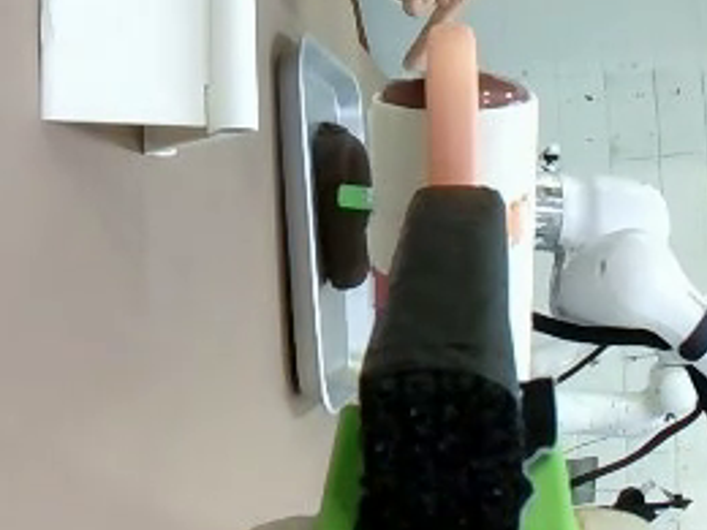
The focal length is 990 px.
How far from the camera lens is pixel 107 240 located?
0.52 meters

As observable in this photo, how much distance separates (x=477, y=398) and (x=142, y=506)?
47.6cm

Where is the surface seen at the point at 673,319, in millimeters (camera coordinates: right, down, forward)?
(300, 56, 900)

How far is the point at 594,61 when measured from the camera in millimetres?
3943

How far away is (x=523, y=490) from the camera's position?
11.0cm

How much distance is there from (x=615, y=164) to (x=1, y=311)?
12.292ft

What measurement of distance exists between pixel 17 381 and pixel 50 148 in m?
0.12

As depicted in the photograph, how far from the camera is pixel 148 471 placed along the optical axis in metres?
0.56

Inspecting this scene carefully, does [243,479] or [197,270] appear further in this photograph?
[243,479]

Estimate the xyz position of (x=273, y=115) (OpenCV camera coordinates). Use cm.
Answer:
(-7.1, -13.0, 85.5)

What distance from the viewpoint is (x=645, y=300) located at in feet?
2.98

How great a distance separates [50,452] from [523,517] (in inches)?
14.83

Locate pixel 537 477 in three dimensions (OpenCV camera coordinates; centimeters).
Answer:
(2.3, 2.7, 12.1)

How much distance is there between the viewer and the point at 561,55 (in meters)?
3.97

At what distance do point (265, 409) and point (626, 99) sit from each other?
3.43 metres

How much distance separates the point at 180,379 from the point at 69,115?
21.7 centimetres

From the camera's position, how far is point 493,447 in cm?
10.9

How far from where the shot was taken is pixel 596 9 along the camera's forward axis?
3.94 m

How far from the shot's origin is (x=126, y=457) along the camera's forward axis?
529mm
